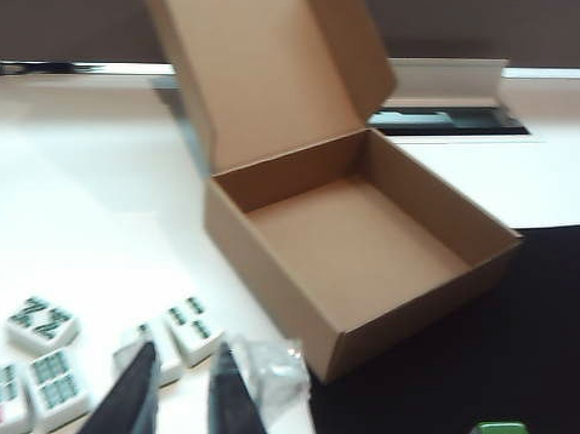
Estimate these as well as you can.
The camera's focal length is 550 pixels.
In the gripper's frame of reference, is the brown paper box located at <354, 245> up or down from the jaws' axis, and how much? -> down by 10.1 inches
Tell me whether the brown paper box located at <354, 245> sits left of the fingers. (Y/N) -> N
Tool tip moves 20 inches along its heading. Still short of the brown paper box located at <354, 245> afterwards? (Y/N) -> N
